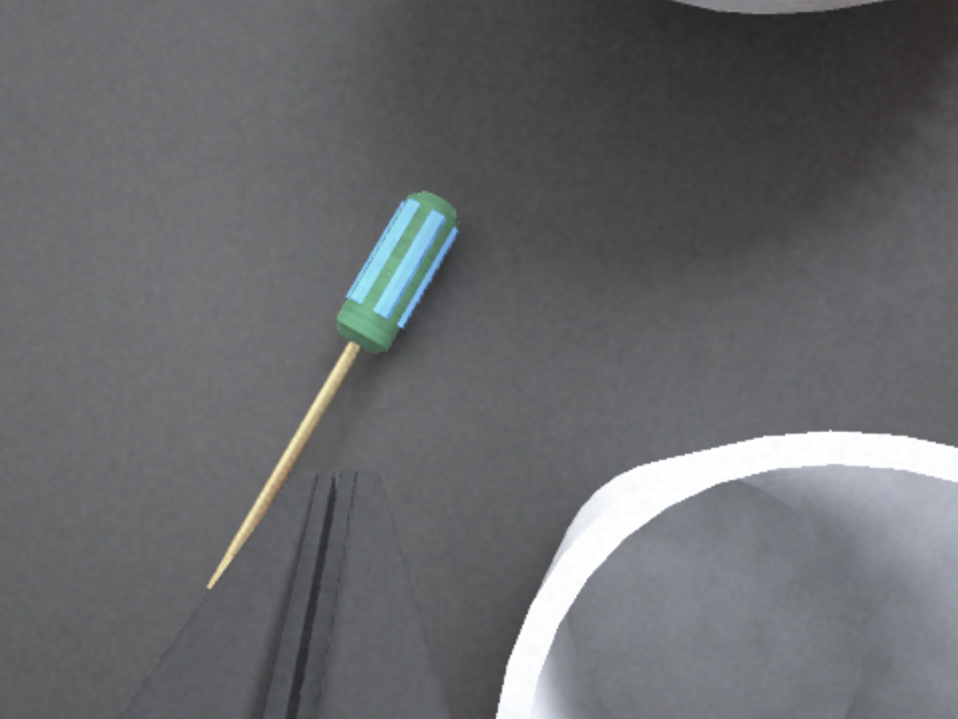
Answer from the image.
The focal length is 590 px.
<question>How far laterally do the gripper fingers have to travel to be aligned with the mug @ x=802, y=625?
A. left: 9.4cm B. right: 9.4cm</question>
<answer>B.</answer>
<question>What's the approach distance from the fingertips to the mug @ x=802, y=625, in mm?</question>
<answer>14mm</answer>
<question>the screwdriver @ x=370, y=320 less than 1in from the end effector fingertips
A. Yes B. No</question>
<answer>B.</answer>
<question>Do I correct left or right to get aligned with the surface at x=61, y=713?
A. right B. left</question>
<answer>B.</answer>
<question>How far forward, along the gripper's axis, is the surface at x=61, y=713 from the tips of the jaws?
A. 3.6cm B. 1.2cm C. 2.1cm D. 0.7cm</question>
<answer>A.</answer>
